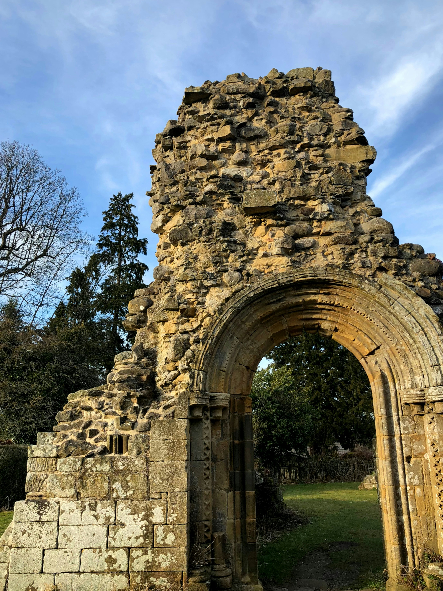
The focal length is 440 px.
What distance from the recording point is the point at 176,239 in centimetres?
611

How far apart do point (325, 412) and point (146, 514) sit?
17316 millimetres

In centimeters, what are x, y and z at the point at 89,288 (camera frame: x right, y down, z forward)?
(-516, -27, 1739)

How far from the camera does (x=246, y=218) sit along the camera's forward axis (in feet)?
20.2

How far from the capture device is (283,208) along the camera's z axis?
20.3ft

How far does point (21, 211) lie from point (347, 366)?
15607 millimetres

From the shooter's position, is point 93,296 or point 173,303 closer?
point 173,303

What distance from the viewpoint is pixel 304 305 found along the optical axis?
5.89m

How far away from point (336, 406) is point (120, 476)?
17.6m

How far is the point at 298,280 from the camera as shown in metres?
5.64

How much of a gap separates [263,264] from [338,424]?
54.5ft

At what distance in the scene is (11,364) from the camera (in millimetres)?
12244

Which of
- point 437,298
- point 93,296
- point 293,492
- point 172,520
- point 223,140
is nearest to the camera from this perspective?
point 172,520

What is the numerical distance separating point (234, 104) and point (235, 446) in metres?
5.02

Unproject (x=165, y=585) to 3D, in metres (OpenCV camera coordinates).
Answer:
(-0.56, 2.90, 4.43)

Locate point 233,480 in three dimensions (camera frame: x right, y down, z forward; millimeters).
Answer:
(142, 2249, 5382)

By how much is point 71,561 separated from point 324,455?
16.0 m

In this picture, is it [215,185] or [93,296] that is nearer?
[215,185]

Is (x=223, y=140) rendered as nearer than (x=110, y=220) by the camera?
Yes

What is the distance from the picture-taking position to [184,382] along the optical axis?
526 centimetres

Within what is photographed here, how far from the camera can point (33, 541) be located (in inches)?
180

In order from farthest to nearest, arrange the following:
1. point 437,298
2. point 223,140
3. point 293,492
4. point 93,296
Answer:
point 93,296, point 293,492, point 223,140, point 437,298

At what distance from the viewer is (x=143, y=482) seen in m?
4.72
